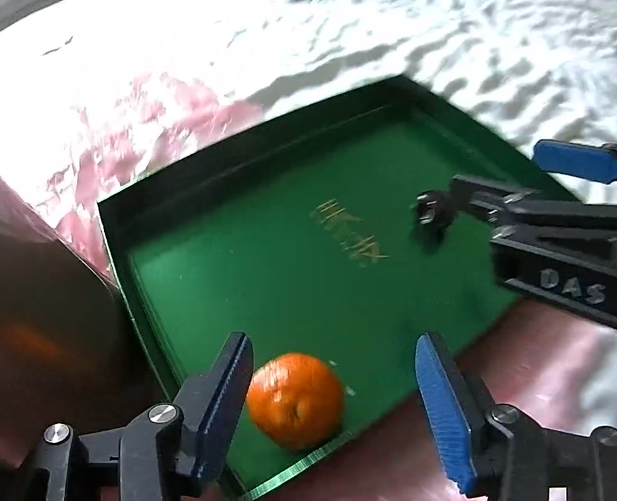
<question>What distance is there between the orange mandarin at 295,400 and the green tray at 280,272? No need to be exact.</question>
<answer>approx. 10 centimetres</answer>
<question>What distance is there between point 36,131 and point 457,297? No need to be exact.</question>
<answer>approx. 46 centimetres</answer>
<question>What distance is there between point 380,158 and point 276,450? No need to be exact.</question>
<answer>approx. 24 centimetres</answer>
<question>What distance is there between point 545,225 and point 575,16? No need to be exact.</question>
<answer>approx. 62 centimetres</answer>
